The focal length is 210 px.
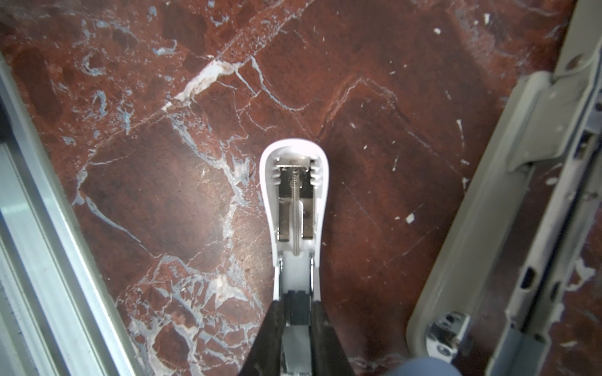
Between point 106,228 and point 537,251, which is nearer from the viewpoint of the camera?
point 537,251

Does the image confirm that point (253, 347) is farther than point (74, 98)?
No

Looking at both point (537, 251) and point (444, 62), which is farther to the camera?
point (444, 62)

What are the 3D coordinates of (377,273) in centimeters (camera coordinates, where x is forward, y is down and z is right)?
(11.7, 4.4, 4.7)

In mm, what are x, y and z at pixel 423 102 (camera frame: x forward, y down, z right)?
(117, -45, 72)

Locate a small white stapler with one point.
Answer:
(295, 146)

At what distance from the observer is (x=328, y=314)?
0.12 metres

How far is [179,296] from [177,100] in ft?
0.36

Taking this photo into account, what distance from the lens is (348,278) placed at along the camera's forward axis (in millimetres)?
118

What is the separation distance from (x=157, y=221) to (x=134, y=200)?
1.9 centimetres

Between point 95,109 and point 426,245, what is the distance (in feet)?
0.70

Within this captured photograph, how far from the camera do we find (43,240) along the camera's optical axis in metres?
0.14

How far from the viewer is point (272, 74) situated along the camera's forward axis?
0.409 feet

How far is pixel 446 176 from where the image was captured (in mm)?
115

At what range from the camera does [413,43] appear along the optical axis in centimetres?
11.8

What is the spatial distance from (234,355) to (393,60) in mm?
182

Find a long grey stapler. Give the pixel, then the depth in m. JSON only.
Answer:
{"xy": [482, 211], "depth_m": 0.106}

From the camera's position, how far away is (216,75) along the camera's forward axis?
0.419 ft

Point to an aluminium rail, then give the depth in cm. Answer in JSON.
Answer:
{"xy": [42, 211], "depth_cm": 13.6}

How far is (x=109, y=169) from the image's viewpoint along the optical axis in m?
0.13
